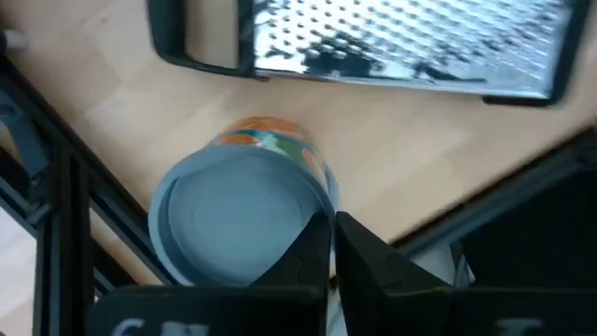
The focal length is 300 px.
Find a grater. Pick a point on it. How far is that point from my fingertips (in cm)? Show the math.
Where the fingertips would meet: pixel (329, 224), depth ≈ 11.0 cm
Grater: pixel (490, 48), depth ≈ 16.1 cm
Forward = object depth - fingertip depth = 16.1 - 11.0 = 5.1 cm
Right of the fingertips ≈ 9.1 cm
Down from the fingertips ≈ -8.5 cm
Straight-line distance = √(forward² + right² + down²) = √(5.1² + 9.1² + (-8.5)²) = 13.5 cm
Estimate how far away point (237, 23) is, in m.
0.164
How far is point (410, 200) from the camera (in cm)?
26.4
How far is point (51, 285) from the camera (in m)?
0.157
